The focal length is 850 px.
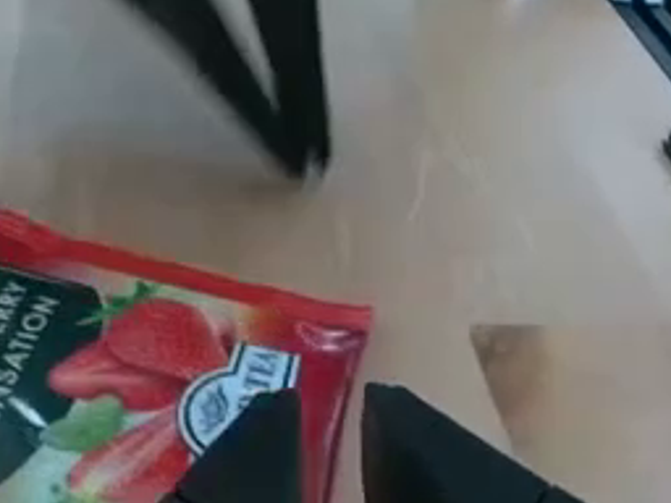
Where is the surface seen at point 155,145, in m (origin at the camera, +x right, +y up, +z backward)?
(-0.043, 0.025, -0.197)

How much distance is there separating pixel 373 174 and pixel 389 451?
0.392ft

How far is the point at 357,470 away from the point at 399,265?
0.052 m

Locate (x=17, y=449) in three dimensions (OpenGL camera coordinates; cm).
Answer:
(-5.1, -3.2, -13.1)

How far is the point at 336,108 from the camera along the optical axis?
221 millimetres

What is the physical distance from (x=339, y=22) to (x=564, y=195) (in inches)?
3.42

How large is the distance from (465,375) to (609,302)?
4.2cm

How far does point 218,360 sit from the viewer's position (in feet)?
0.494

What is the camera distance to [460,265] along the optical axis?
187 millimetres

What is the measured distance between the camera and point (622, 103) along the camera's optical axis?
0.249 meters

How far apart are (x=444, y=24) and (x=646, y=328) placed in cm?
12.0

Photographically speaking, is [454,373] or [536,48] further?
[536,48]

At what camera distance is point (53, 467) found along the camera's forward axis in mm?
130

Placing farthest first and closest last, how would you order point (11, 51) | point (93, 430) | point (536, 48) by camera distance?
point (536, 48) > point (11, 51) > point (93, 430)

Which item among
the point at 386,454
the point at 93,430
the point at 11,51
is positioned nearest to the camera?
the point at 386,454

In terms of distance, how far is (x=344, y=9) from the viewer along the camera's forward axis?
25.9 cm

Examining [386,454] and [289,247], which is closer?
[386,454]

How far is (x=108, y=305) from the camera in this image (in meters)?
0.155

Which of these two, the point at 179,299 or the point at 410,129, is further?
the point at 410,129

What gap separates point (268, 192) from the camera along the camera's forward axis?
7.58 inches

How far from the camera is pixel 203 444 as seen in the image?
0.456ft

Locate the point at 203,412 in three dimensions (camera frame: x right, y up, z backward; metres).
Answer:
(-0.023, -0.027, -0.143)
